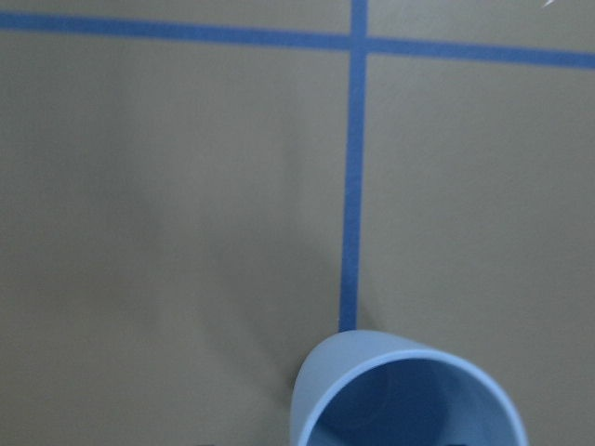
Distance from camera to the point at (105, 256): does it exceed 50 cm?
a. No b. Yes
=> a
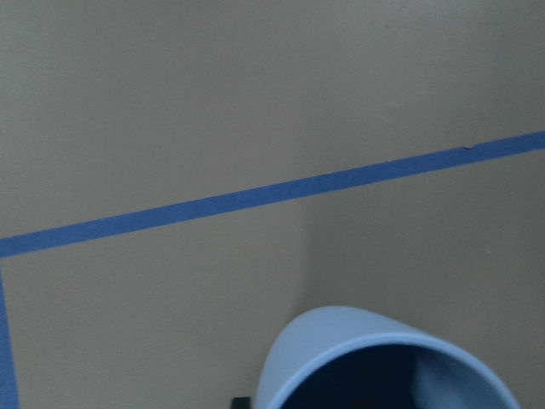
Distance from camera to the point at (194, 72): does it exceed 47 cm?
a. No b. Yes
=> a
